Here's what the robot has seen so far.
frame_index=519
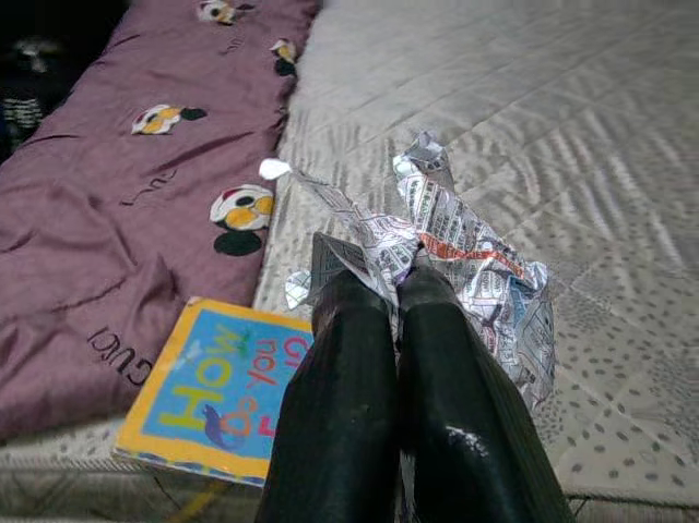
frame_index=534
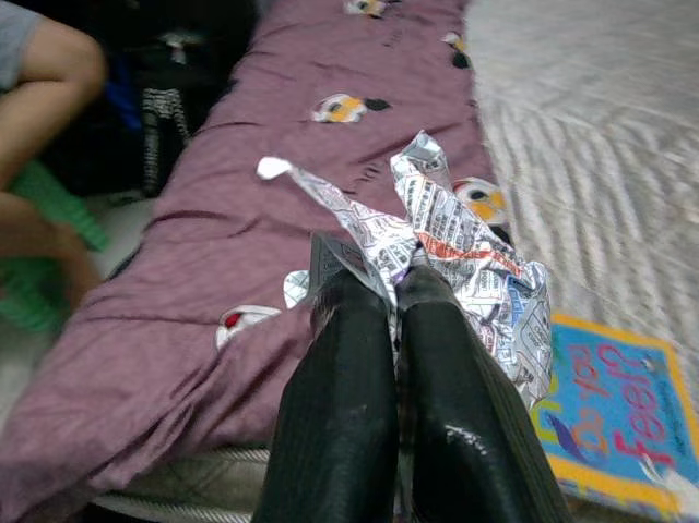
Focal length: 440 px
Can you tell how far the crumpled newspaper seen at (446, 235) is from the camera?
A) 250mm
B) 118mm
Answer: B
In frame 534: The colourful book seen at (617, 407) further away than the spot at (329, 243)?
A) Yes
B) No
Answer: A
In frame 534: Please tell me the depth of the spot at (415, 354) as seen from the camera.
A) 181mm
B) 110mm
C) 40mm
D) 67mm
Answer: D
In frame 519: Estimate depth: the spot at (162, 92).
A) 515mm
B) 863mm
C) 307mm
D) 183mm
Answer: B
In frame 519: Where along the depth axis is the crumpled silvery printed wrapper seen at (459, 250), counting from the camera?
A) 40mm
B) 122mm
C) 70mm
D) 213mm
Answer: B
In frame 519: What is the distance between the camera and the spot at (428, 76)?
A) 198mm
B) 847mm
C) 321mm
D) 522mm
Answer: B
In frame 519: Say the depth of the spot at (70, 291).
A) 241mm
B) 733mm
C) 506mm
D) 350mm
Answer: C
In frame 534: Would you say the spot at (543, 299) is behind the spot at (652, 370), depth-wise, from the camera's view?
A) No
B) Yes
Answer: A
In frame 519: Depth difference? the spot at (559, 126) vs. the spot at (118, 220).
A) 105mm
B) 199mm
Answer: A
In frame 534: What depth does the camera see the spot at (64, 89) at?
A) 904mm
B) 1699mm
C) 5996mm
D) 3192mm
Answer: A
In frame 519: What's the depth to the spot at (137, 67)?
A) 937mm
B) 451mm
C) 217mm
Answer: A
